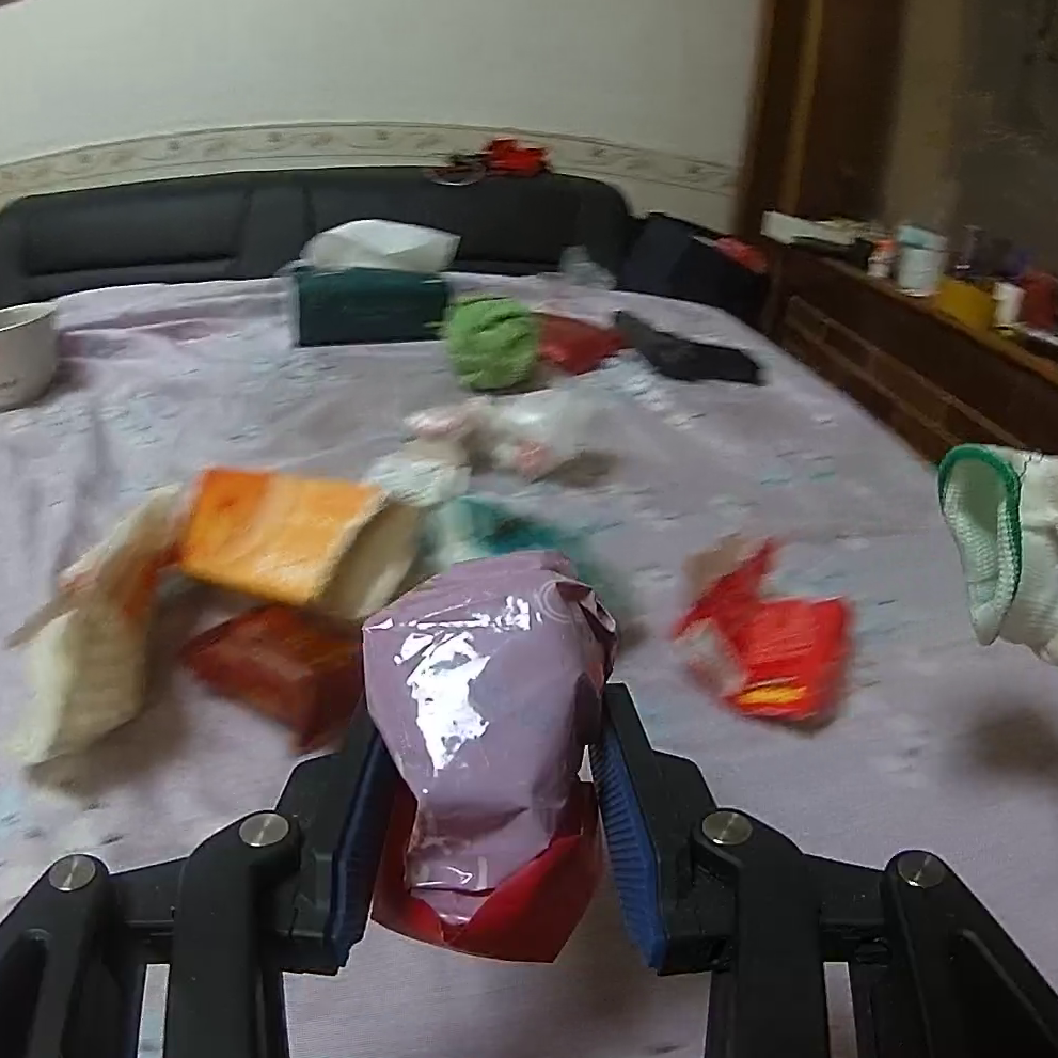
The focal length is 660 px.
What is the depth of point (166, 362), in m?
0.476
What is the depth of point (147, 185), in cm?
137.9
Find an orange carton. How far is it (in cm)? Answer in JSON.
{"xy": [279, 539], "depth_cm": 22.0}
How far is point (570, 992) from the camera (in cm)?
13.9
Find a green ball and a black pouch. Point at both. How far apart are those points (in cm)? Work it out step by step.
Green ball: at (492, 342), depth ≈ 46.3 cm
Black pouch: at (690, 352), depth ≈ 56.1 cm
Gap in the image plane ≈ 17.9 cm
Depth gap = 56.1 - 46.3 = 9.8 cm
Straight-line distance = √(gap in the image plane² + depth gap²) = √(17.9² + 9.8²) = 20.4 cm
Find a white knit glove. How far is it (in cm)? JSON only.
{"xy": [1026, 550], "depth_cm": 12.9}
